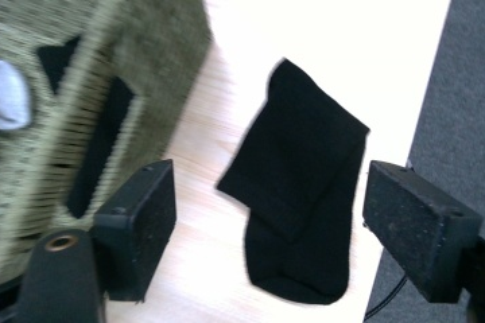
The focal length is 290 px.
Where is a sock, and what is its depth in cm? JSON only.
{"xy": [303, 202], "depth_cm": 22.0}
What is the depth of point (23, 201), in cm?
11.4
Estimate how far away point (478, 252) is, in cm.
6.6
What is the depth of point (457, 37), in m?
0.89
